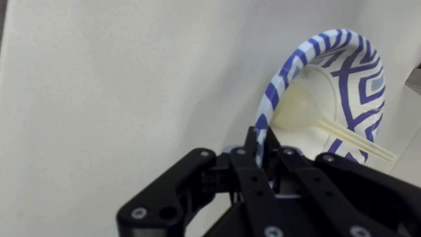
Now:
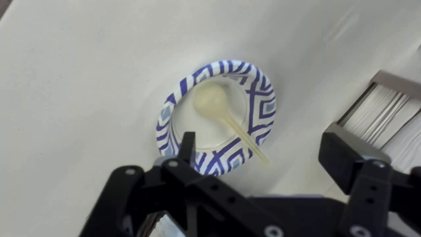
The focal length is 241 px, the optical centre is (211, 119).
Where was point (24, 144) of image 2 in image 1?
[79, 226]
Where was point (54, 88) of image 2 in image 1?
[90, 155]
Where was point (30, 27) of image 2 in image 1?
[32, 93]
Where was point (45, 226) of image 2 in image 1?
out of view
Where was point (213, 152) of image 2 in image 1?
hidden
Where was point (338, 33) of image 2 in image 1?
out of view
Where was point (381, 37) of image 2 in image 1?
out of view
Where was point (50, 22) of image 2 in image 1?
[56, 76]
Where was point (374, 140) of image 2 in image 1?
out of view
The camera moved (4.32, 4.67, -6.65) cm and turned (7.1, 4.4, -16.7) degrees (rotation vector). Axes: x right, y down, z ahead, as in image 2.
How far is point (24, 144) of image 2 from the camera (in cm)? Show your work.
Same point in image 1: (79, 226)
Lens distortion: small
With the camera's turn undone = (79, 226) rotated by (-7.1, -4.4, 16.7) degrees = (12, 219)
Shift in y = 219 − 144 = 75 px
Pixels from centre = 219 − 119 = 100 px
Depth = (focal length × move down − pixels from centre × move ahead) ÷ shift = (241 × 4.67 − 100 × (-6.65)) ÷ 75 = (1125.47 − (-665)) ÷ 75 = 1790.47 ÷ 75 = 23.9 cm
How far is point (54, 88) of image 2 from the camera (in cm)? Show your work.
Same point in image 1: (90, 155)
Lens distortion: small
With the camera's turn undone = (90, 155) rotated by (-7.1, -4.4, 16.7) degrees = (53, 146)
Shift in y = 146 − 88 = 58 px
Pixels from centre = 146 − 119 = 27 px
Depth = (focal length × move down − pixels from centre × move ahead) ÷ shift = (241 × 4.67 − 27 × (-6.65)) ÷ 58 = (1125.47 − (-179.55)) ÷ 58 = 1305.02 ÷ 58 = 22.5 cm
